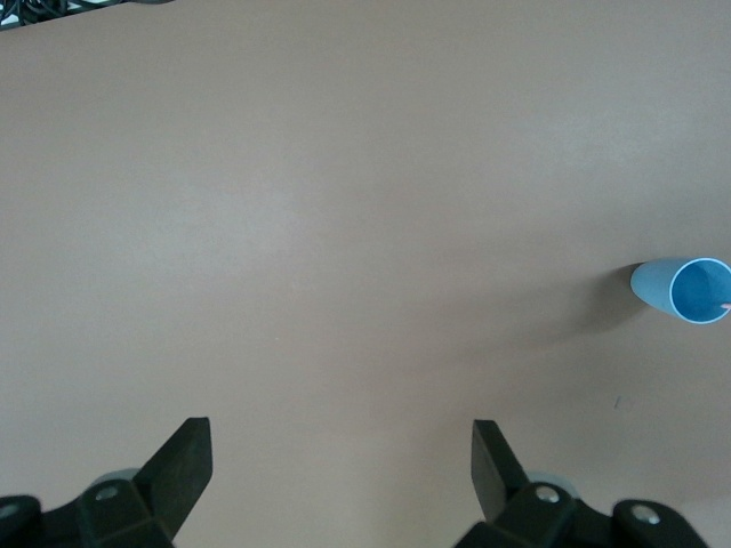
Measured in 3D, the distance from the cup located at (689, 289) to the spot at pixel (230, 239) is 622 mm.
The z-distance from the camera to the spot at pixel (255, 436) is 653 mm.
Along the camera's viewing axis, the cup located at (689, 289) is 578 mm out.
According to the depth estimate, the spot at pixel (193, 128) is 605 mm from the camera.
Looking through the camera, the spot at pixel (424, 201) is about 609 mm away.
